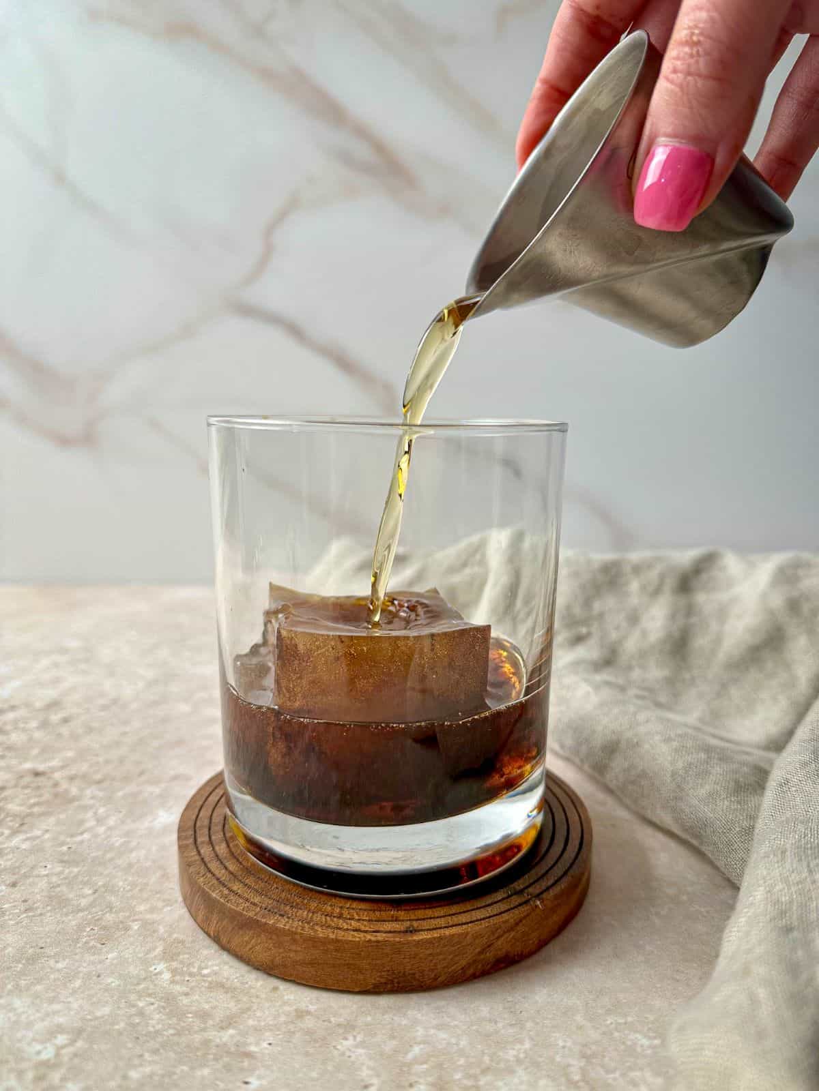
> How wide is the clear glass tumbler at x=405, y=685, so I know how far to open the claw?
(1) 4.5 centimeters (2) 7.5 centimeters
(2) 7.5 centimeters
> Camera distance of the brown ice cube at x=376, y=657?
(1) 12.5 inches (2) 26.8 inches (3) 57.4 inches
(1) 12.5 inches
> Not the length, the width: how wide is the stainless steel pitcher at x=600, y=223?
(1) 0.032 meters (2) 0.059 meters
(2) 0.059 meters
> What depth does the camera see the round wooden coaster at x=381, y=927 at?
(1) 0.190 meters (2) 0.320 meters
(2) 0.320 meters
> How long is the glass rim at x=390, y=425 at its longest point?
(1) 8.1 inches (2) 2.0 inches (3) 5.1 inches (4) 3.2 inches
(4) 3.2 inches
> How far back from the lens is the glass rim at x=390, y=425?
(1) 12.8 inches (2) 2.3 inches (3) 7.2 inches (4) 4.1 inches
(1) 12.8 inches
